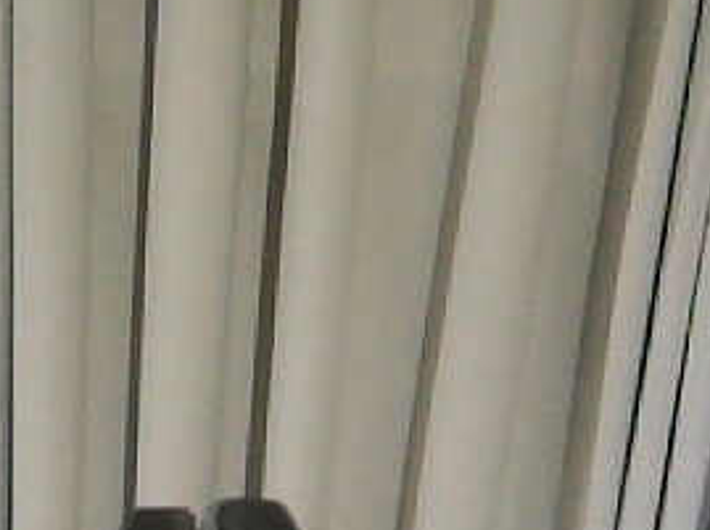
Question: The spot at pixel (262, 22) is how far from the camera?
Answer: About 103.8cm from the camera.

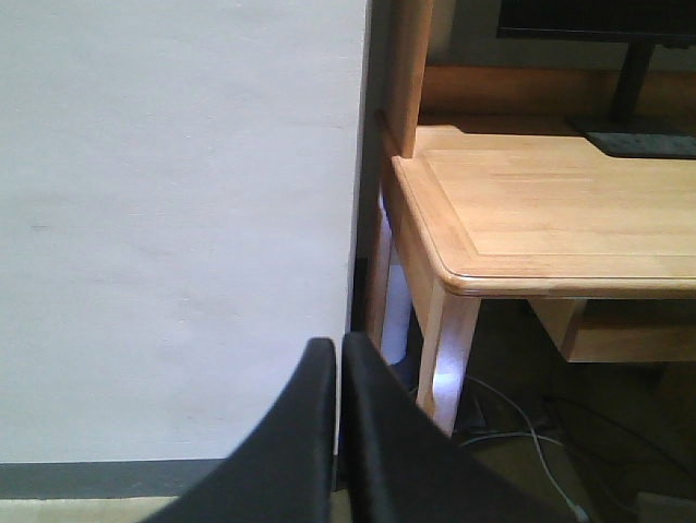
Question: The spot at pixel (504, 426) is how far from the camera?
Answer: About 131.1cm from the camera.

